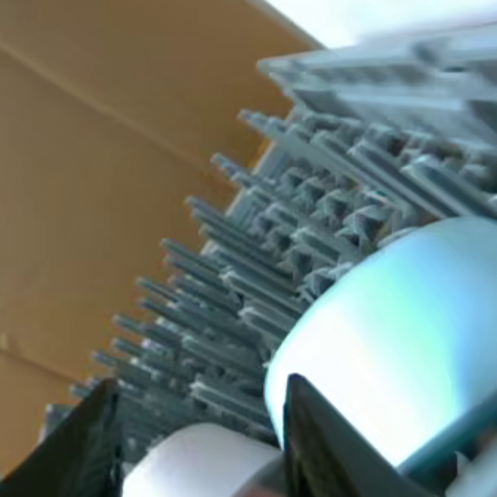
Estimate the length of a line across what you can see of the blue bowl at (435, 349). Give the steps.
Physical span ≈ 5.1 cm
Edge pixels: (371, 257), (496, 415)
Span in pixels = √((496 - 371)² + (415 - 257)²) = 201 px
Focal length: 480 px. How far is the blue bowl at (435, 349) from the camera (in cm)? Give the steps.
Distance = focal length × physical span / span in pixels = 480 × 5.1 / 201 = 12.2 cm
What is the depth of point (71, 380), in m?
0.75
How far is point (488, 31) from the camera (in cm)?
20.3
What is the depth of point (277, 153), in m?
0.55
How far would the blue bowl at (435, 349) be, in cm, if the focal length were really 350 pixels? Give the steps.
Distance = focal length × physical span / span in pixels = 350 × 5.1 / 201 = 8.9 cm
